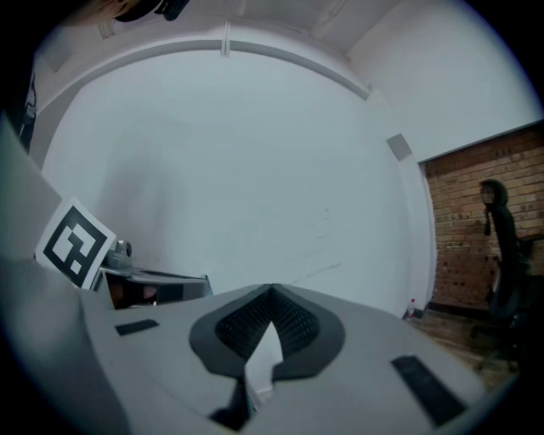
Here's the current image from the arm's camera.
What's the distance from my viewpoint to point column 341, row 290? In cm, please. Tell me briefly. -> Looks like 42.9 cm.
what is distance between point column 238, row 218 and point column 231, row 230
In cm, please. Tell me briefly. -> About 3.6 cm, straight-line.
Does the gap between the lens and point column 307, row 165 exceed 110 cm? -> No
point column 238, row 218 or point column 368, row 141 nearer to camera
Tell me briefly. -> The nearer one is point column 238, row 218.
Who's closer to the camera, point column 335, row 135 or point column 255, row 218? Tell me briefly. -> Pretty sure it's point column 255, row 218.
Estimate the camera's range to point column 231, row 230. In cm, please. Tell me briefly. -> I'd estimate 32.7 cm.
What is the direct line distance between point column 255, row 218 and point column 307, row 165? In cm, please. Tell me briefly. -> About 27.2 cm.
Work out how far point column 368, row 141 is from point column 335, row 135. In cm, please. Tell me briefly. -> That's roughly 36.0 cm.
